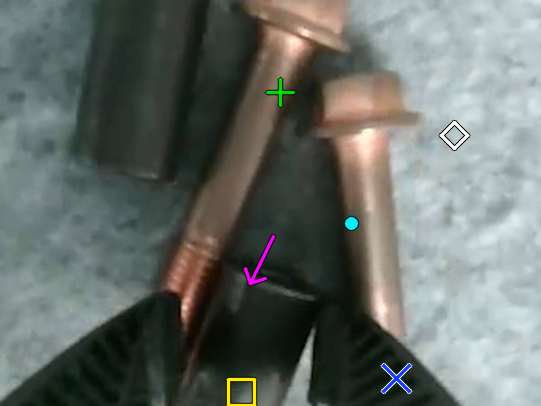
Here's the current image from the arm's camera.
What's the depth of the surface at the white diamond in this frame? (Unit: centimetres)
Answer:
Approximately 12 centimeters
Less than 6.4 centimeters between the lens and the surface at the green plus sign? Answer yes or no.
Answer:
No
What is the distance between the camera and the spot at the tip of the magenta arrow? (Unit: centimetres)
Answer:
Approximately 11 centimeters
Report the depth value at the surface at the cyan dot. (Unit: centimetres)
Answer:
Approximately 12 centimeters
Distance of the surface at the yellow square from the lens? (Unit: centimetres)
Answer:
Approximately 11 centimeters
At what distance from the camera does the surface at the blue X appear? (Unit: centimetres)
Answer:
Approximately 10 centimeters
